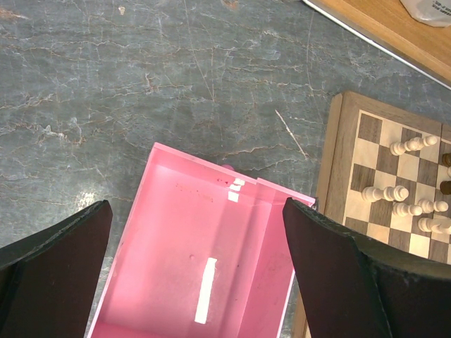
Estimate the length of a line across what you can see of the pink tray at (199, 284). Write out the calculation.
Physical size ≈ 16.0 cm
Edge pixels: (120, 239), (287, 295)
Size in pixels = √((287 - 120)² + (295 - 239)²) = 176 px
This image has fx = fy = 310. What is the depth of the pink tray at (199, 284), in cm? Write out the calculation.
Distance from the camera = focal length · physical size / size in pixels = 310 · 16.0 / 176 = 28.2 cm
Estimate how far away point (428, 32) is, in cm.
40.4
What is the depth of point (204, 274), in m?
0.307
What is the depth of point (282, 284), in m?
0.268
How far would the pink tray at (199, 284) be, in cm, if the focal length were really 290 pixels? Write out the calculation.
Distance from the camera = focal length · physical size / size in pixels = 290 · 16.0 / 176 = 26.4 cm
